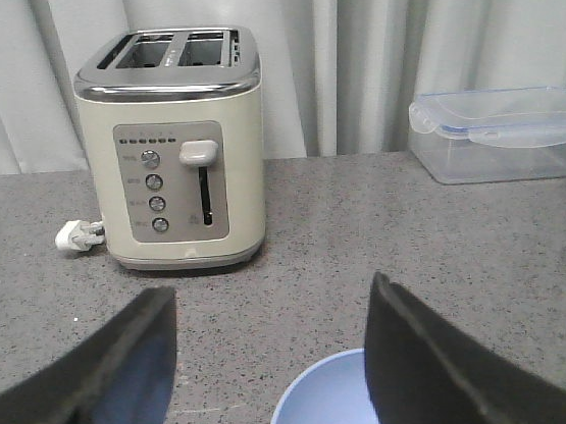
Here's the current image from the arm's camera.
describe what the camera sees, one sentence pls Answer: A cream toaster sits on a speckled grey countertop with a clear plastic container at the back right, a light blue round dish at the bottom edge, and dark blurry gripper fingers in the foreground.
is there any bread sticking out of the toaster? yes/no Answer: No, none visible
Work out how far the blue bowl seen at x=324, y=422 is from the camera's viewpoint. In inches, please. Roughly is fine. Answer: About 12 in
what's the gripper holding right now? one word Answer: Nothing
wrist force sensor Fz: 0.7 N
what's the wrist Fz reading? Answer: 0.7 N
depth from camera for the cream toaster seen at x=171, y=152
In inches, please. Roughly is fine. Answer: About 15 in
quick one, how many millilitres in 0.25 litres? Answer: 250 mL
